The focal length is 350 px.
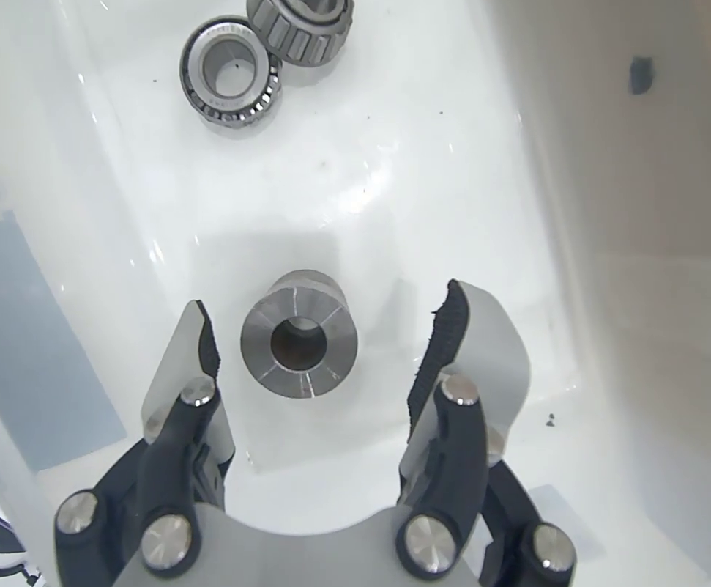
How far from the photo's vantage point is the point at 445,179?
152mm

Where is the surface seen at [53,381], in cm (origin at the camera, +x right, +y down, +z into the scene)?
(-15.3, 4.4, 15.6)

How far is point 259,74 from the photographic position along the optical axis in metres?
0.126

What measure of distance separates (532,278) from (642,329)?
0.044 m

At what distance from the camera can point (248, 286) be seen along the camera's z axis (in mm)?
154

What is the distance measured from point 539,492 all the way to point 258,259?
18.3 centimetres

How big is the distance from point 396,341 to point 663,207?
10.4 centimetres

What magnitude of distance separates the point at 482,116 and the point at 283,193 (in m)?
0.088

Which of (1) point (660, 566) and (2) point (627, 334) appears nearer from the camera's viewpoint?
(2) point (627, 334)

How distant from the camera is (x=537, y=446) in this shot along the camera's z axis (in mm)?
176

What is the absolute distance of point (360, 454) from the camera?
0.175 metres

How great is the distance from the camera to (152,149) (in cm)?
14.0

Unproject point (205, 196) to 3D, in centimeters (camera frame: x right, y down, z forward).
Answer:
(-6.5, -4.2, 14.5)

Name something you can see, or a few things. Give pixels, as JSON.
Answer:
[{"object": "steel sleeve", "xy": [300, 349]}]

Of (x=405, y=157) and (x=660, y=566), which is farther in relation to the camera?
(x=660, y=566)

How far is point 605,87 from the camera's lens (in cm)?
11.2

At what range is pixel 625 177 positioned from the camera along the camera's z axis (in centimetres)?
11.8
